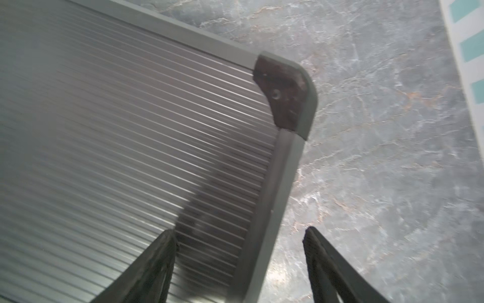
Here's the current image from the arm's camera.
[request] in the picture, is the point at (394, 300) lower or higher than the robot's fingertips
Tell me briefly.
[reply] The point at (394, 300) is lower in the picture.
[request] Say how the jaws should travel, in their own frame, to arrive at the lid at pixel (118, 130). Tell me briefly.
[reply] Roughly 7.8 cm to the left, 4.8 cm up and 3.9 cm forward.
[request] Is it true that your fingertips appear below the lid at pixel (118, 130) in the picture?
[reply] Yes.
